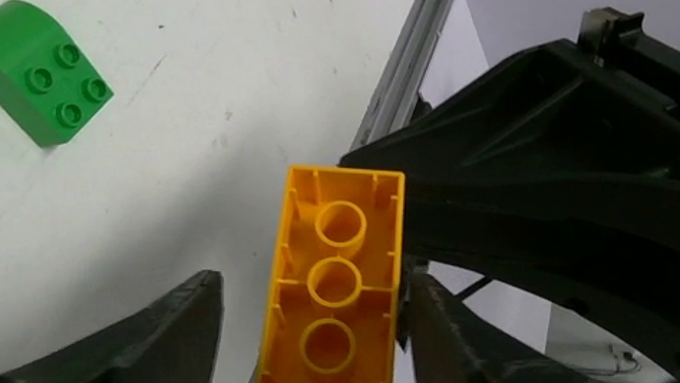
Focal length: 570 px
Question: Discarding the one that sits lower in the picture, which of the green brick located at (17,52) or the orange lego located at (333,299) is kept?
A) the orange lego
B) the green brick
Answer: B) the green brick

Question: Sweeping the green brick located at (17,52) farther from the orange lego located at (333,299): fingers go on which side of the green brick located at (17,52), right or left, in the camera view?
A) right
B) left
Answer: A) right

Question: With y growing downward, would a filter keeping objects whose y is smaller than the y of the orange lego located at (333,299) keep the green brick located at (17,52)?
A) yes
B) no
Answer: A) yes

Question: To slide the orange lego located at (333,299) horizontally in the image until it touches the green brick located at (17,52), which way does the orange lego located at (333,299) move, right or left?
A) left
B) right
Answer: A) left

